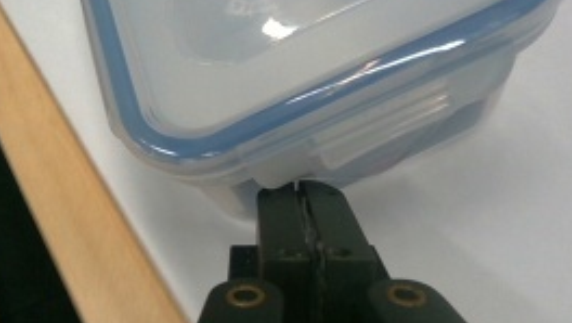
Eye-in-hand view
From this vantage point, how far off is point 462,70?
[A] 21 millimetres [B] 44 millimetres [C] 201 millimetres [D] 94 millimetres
[D]
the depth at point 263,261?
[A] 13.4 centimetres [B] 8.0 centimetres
[B]
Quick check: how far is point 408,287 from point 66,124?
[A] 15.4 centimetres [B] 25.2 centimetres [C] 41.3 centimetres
[A]
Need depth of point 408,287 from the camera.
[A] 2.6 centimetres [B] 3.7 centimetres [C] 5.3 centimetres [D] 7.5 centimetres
[D]
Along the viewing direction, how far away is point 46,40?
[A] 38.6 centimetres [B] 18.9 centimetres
[B]
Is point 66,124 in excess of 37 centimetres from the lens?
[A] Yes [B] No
[B]
